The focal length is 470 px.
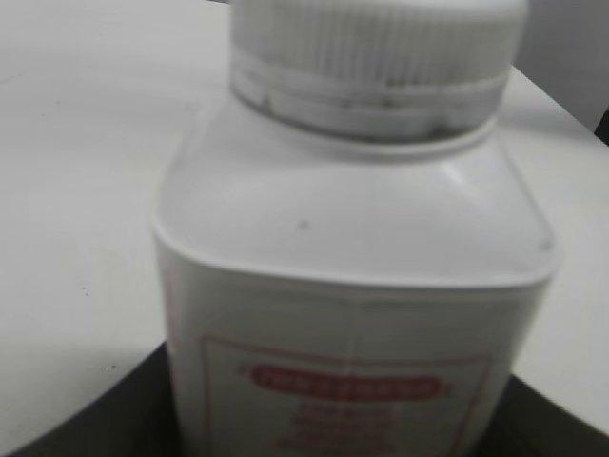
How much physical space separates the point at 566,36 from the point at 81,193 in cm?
60.1

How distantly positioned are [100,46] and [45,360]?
0.311 meters

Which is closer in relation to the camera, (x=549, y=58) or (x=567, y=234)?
(x=567, y=234)

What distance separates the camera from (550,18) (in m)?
0.568

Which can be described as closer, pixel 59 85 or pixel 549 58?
pixel 59 85

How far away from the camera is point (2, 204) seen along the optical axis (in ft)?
0.617

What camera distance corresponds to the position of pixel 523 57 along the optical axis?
594 millimetres

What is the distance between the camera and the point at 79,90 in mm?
295

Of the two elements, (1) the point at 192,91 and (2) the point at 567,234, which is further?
(1) the point at 192,91

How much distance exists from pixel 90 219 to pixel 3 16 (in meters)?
0.326

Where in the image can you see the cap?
(375,49)

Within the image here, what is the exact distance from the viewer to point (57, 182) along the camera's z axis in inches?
8.16

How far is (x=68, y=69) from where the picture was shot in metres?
0.324

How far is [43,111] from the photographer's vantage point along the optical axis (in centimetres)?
26.3

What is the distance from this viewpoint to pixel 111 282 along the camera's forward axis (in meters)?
0.161

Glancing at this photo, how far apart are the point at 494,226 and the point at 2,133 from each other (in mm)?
247

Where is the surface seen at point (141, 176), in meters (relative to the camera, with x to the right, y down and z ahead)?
(-0.077, -0.017, 0.222)

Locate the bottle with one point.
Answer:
(352, 239)

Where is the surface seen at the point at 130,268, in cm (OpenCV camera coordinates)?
(-6.2, 2.0, 16.9)
